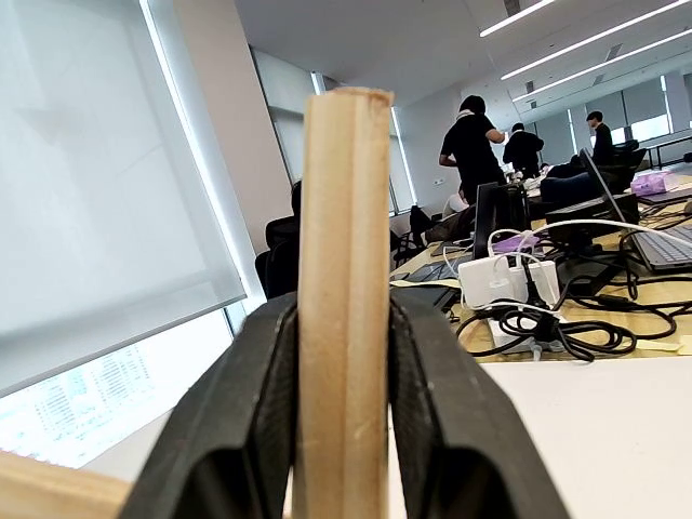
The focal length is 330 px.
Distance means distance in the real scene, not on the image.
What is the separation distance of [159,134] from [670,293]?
2.02 meters

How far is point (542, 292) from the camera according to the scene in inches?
18.87

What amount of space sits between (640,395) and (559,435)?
0.09 meters

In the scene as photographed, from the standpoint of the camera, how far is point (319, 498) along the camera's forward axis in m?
0.07

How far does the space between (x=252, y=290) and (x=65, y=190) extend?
87.2 cm

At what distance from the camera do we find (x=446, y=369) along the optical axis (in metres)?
0.06

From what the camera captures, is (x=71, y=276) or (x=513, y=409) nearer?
(x=513, y=409)

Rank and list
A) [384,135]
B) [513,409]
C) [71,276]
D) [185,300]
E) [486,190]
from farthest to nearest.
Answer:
[185,300] → [71,276] → [486,190] → [384,135] → [513,409]

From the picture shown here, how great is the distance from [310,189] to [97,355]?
1601 mm

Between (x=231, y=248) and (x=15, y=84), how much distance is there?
1.03 m

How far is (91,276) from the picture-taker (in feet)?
4.38

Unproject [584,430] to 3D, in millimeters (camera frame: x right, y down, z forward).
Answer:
(195, 124, 268)

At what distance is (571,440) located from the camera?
0.26 metres

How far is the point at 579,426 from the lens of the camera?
0.27m

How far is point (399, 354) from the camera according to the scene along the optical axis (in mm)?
73

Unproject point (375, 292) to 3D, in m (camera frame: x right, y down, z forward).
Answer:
(0.007, 0.003, 0.076)

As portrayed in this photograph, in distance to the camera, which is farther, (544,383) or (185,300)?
(185,300)

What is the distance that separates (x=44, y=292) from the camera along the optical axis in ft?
3.95

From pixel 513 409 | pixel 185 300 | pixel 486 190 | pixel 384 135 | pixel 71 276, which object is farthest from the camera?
pixel 185 300

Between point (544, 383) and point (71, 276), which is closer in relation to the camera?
point (544, 383)

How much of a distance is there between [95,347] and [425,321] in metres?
1.62

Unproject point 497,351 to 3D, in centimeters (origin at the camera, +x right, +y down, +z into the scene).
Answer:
(19.7, 9.4, 42.4)

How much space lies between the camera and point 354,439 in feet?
0.24
